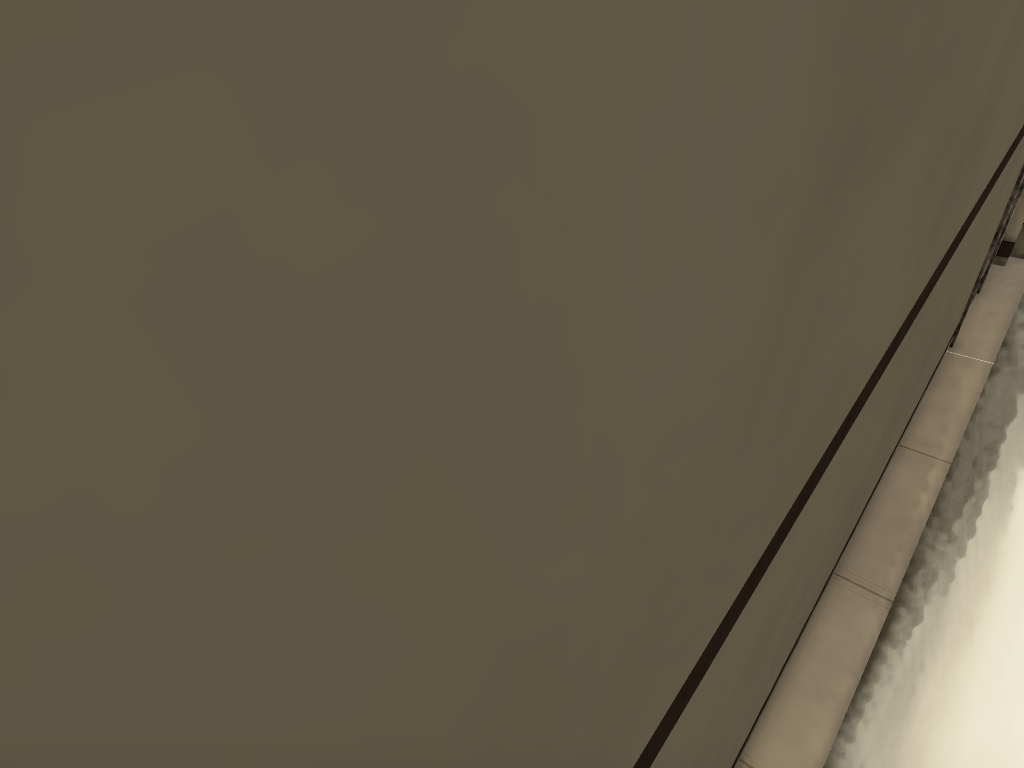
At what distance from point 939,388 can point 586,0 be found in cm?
255.9

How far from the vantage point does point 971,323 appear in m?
2.425

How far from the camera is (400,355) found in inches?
5.39

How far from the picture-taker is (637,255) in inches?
8.07

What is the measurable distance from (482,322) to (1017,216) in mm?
3310

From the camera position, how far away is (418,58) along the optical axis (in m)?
0.114

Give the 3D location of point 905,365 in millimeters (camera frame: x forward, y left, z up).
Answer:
(1146, -756, 36)

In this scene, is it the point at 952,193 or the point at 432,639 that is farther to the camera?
the point at 952,193

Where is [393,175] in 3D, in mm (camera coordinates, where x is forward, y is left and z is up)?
(119, 24, 42)

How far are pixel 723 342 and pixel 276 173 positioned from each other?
251 mm

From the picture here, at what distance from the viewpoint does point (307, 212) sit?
108 millimetres

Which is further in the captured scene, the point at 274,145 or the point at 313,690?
the point at 313,690

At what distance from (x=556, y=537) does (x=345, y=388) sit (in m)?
0.131

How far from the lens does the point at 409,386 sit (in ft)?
0.468

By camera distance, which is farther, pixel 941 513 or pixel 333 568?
pixel 941 513

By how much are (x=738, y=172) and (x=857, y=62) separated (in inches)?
5.40

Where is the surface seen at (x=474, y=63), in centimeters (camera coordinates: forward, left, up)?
(12.5, 0.8, 6.7)

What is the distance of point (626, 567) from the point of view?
30.8 centimetres

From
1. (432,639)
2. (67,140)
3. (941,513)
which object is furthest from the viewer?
(941,513)

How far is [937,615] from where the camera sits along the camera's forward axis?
53.1 cm

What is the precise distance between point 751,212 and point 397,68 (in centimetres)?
20.7

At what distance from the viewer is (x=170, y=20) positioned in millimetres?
83

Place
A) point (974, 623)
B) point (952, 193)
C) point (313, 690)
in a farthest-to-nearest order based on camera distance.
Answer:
point (952, 193), point (974, 623), point (313, 690)
